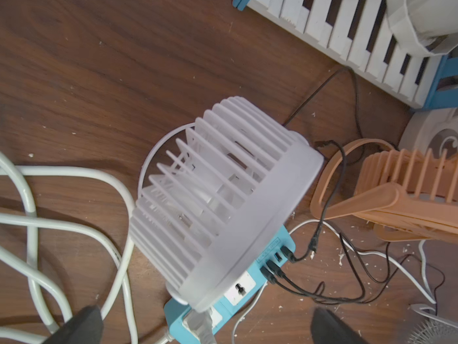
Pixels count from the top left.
Question: Should a helper move the power strip left or right, as seen here, to put it in line with the gripper?
Answer: Left.

Question: From the camera's point of view, does the white fan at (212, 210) need to move closer or farther to get to the power strip?
Answer: Farther.

Question: With respect to the picture, does the power strip head down or up to reach the white fan?
Answer: Up.

